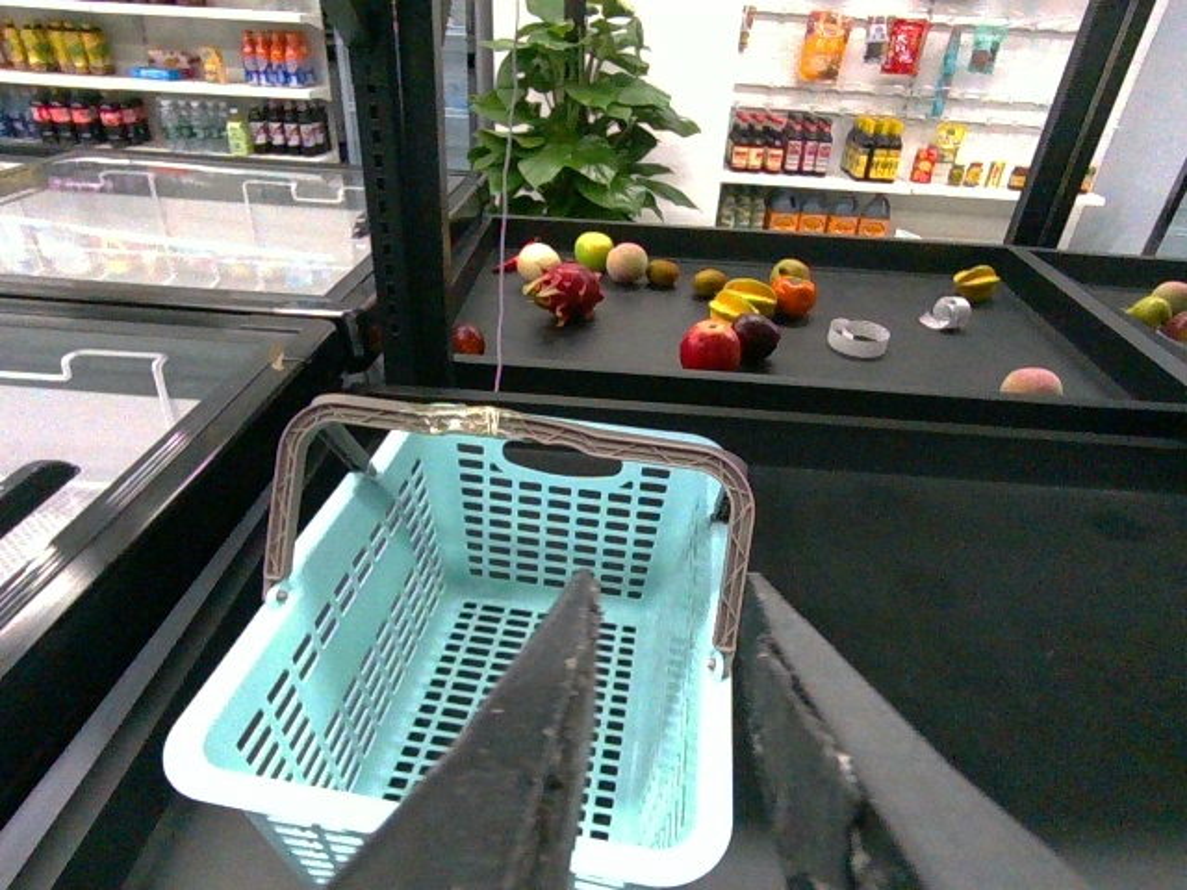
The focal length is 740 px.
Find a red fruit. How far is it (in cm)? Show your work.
Pixel: (711, 347)
Endpoints: (681, 344), (740, 344)
Apparent span = 740 - 681 = 59 px
Physical span: about 9.2 cm
Distance from the camera = focal length * physical span / apparent span = 740 * 9.2 / 59 = 115.4 cm
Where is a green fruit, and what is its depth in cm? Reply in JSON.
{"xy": [1152, 310], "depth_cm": 142.3}
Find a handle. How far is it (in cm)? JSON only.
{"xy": [336, 412], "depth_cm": 44.0}
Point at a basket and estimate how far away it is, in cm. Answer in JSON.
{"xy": [410, 592], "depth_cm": 64.2}
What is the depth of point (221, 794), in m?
0.35
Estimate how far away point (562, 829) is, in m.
0.08
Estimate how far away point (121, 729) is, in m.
0.52
